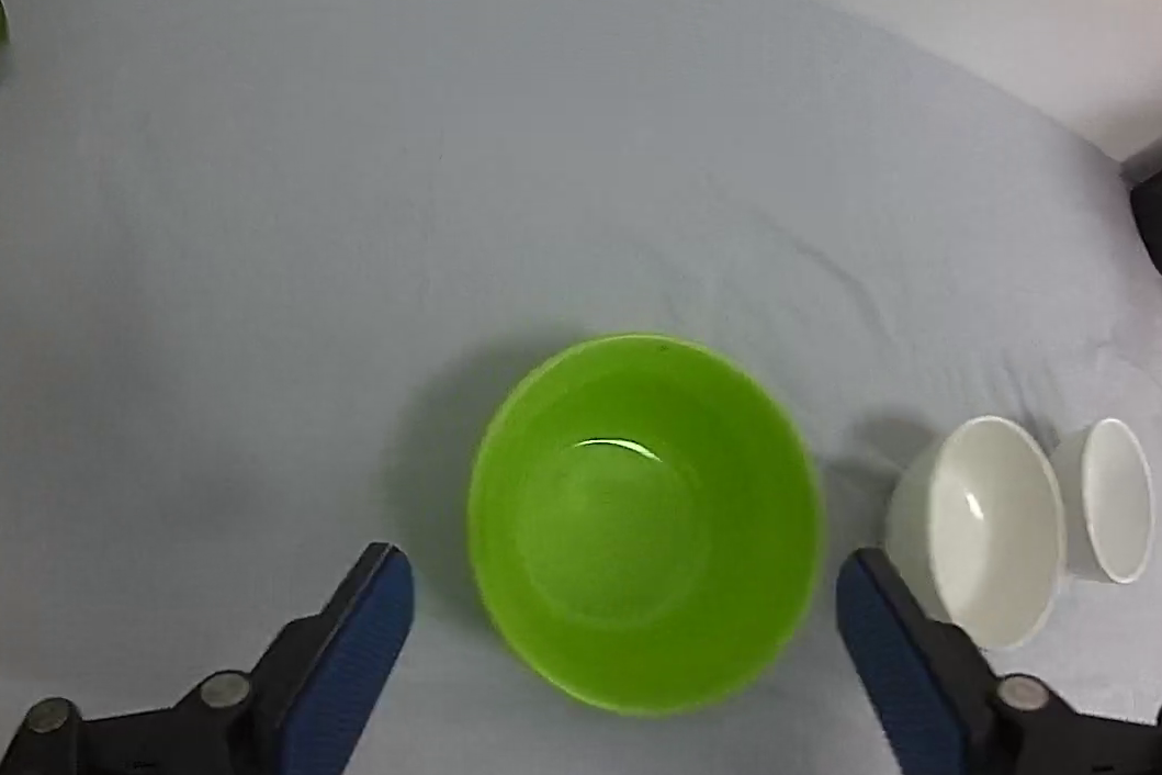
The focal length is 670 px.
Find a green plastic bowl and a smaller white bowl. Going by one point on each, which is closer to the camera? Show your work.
Green plastic bowl: pixel (646, 500), depth ≈ 24.6 cm
Smaller white bowl: pixel (976, 514), depth ≈ 31.2 cm
Compare the depths: 24.6 < 31.2
Closer: green plastic bowl
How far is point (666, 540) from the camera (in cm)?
24.5
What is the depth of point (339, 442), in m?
0.21
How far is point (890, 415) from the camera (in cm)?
30.5
